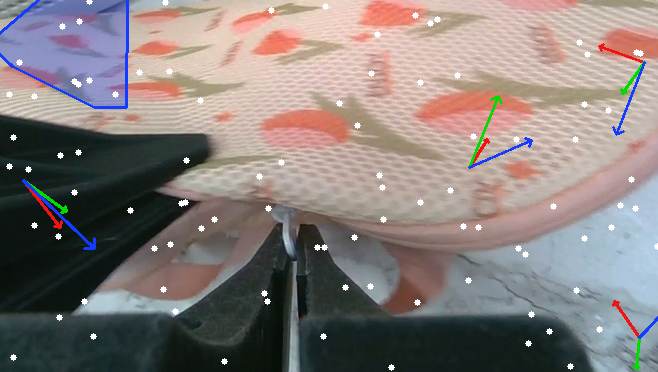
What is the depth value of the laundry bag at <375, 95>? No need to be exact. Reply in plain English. It's 0.15 m away.
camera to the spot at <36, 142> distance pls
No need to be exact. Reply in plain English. Close to 0.13 m.
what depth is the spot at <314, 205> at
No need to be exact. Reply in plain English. It's roughly 0.13 m from the lens.
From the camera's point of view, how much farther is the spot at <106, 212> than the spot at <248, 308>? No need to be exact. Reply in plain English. by 0.03 m
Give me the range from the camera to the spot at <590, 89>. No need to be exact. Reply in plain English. It's 0.14 m away.
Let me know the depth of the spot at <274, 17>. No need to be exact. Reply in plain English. Roughly 0.20 m.
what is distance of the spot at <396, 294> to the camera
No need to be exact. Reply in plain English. It's 0.25 m away.
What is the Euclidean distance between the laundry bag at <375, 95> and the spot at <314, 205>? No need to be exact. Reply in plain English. roughly 0.04 m
